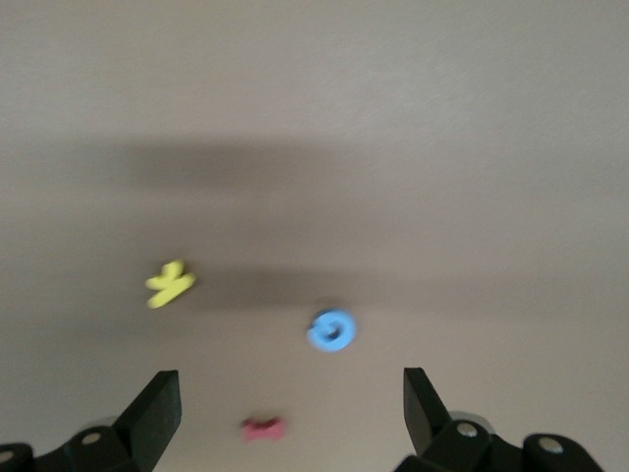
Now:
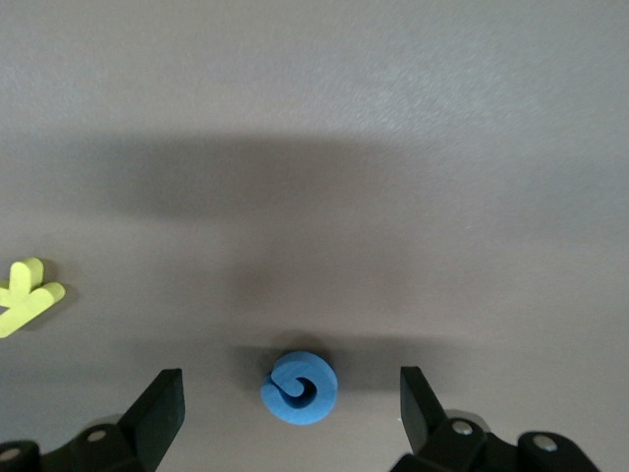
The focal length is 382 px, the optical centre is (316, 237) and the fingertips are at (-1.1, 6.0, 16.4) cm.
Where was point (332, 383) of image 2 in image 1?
[352, 325]
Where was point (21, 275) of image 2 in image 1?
[170, 270]
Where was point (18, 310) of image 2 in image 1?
[168, 290]
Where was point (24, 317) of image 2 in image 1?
[172, 294]
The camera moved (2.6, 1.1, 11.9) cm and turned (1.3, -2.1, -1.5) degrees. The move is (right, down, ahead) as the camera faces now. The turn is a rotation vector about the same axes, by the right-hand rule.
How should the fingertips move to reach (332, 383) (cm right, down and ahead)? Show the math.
Same point in image 1: (352, 325)
Lens distortion: small
With the camera's turn undone = (352, 325) rotated by (-1.3, 2.1, 1.5) degrees = (364, 336)
Shift in y = 336 - 383 = -47 px
Pixels from centre = 336 - 237 = 99 px
Depth = (focal length * move down - pixels from centre * move ahead) / shift = (382 * 1.1 - 99 * 11.9) / (-47) = (420.2 - 1178.1) / (-47) = -757.9 / (-47) = 16.1 cm
Right of the camera = (x - centre x) * depth / focal length = (332 - 316) * 16.1 / 382 = 0.7 cm
Down from the camera = (y - centre y) * depth / focal length = (383 - 237) * 16.1 / 382 = 6.2 cm
From the fingertips = (right, down, depth) - fingertips = (0.7, 6.2, 16.1) - (-1.1, 6.0, 16.4) = (1.8, 0.2, -0.3) cm
Is that point where the fingertips would close? yes
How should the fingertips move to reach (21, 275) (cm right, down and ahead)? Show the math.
Same point in image 1: (170, 270)
Lens distortion: small
With the camera's turn undone = (170, 270) rotated by (-1.3, 2.1, 1.5) degrees = (185, 275)
Shift in x = 185 - 21 = 164 px
Pixels from centre = 185 - 316 = -131 px
Depth = (focal length * move right - pixels from centre * move ahead) / shift = (382 * 2.6 - (-131) * 11.9) / 164 = (993.2 - (-1558.9)) / 164 = 2552.1 / 164 = 15.6 cm
Right of the camera: about -12.3 cm
Down from the camera: about 1.6 cm
From the fingertips = (right, down, depth) - fingertips = (-12.3, 1.6, 15.6) - (-1.1, 6.0, 16.4) = (-11.2, -4.4, -0.8) cm
Is that point where the fingertips would close? no
